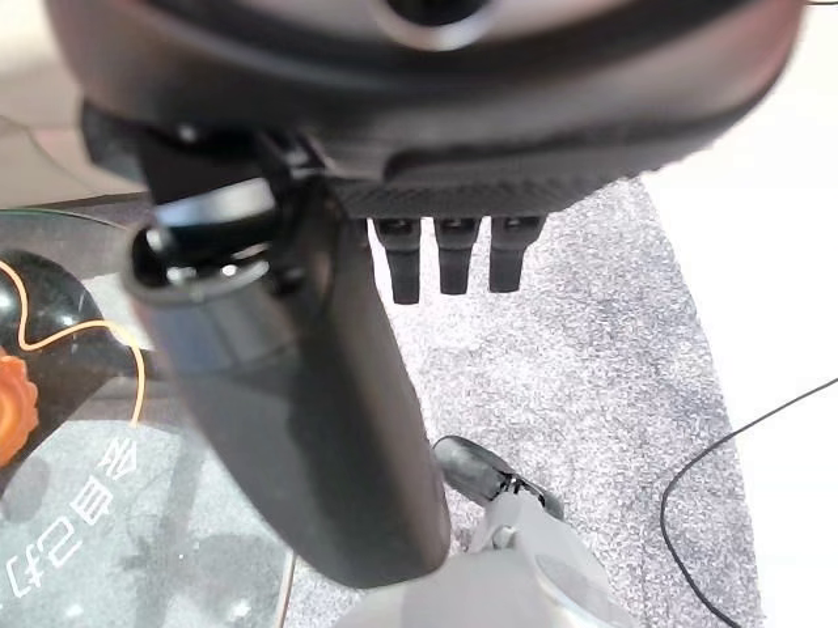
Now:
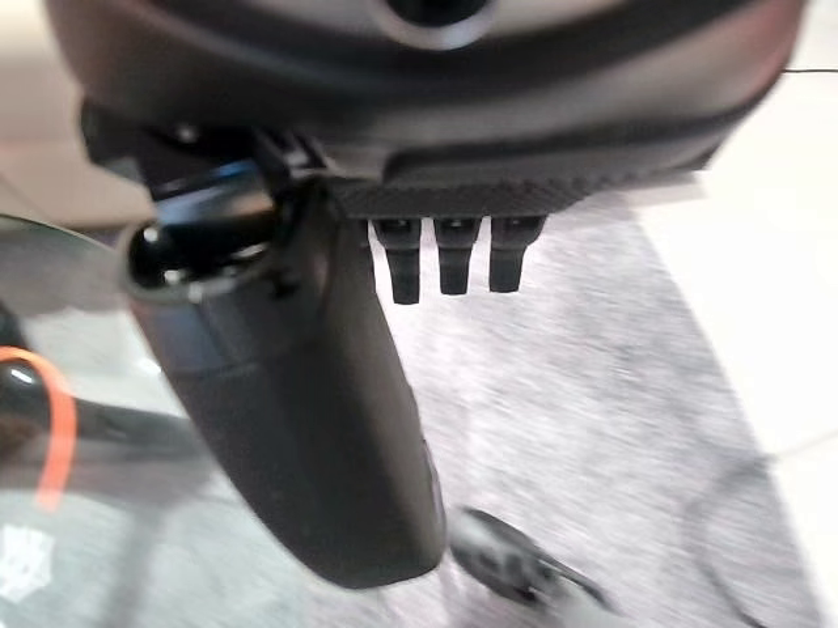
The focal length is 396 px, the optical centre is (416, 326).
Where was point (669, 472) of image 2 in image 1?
[632, 412]
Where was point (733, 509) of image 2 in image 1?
[686, 444]
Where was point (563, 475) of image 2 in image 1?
[537, 412]
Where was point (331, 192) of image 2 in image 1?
on the gripper
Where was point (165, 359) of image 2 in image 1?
on the gripper
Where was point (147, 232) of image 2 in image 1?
on the gripper
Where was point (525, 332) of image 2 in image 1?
hidden
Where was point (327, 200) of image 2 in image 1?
on the gripper
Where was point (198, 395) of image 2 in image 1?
on the gripper
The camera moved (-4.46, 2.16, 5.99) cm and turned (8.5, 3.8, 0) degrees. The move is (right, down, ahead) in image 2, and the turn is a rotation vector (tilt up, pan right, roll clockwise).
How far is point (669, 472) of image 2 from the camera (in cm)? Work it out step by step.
Same point in image 1: (632, 412)
Lens distortion: small
Corrected for the turn = (632, 412) rotated by (-8.5, -3.8, 0) degrees = (608, 472)
Shift in x = 608 − 669 = -61 px
Pixels from centre = 608 − 416 = 192 px
Depth = (focal length × move right − pixels from centre × move ahead) ÷ shift = (396 × (-4.46) − 192 × 5.99) ÷ (-61) = (-1766.16 − 1150.08) ÷ (-61) = -2916.24 ÷ (-61) = 47.8 cm
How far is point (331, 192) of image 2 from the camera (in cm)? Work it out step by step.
Same point in image 1: it moves with the camera, so can't triangulate
Depth by eye ≈ 6.4 cm
